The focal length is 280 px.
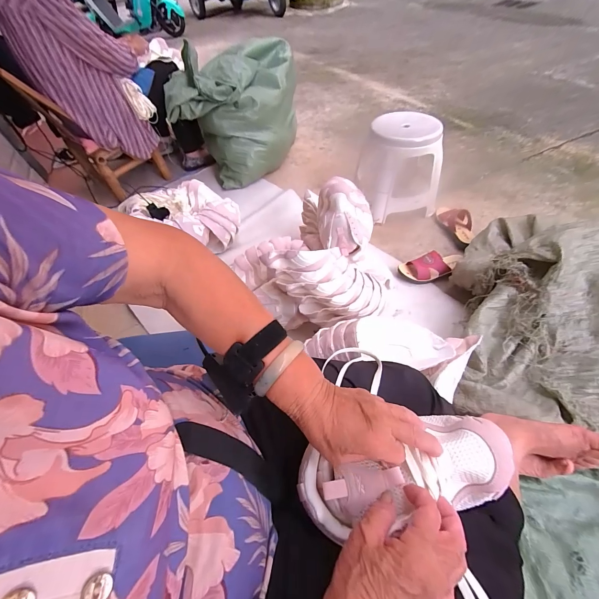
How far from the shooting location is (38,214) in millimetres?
170

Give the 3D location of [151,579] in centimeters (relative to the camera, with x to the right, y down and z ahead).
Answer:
(-8.4, 15.8, 16.0)

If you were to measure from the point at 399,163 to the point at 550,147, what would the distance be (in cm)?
102.5

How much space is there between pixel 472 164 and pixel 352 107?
107.1cm

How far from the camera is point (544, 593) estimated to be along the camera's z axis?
48.8 cm

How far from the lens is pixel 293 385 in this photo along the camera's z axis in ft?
0.860

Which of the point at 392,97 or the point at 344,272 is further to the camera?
the point at 392,97

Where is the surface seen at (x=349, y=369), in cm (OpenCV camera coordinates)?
(7.1, 10.1, 40.8)

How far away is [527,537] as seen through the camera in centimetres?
51.3

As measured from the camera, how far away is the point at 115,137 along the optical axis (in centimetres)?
119.4

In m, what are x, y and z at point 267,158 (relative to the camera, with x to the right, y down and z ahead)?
(-0.150, -0.652, 1.314)

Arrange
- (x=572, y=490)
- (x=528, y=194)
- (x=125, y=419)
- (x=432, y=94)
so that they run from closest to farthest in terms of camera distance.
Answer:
1. (x=125, y=419)
2. (x=572, y=490)
3. (x=528, y=194)
4. (x=432, y=94)

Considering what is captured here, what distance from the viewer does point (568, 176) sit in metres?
1.248

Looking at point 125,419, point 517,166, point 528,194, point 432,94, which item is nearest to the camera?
point 125,419

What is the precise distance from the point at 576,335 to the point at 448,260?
1.283ft

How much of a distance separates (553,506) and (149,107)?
1.815 meters

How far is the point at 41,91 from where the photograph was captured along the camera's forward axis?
103.4cm

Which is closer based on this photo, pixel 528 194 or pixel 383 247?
pixel 383 247

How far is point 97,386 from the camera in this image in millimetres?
170

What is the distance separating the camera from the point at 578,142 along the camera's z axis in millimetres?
1426

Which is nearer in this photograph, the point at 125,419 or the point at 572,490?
the point at 125,419

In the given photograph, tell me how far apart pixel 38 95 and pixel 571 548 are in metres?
1.934

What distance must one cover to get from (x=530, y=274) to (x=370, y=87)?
202.6 cm
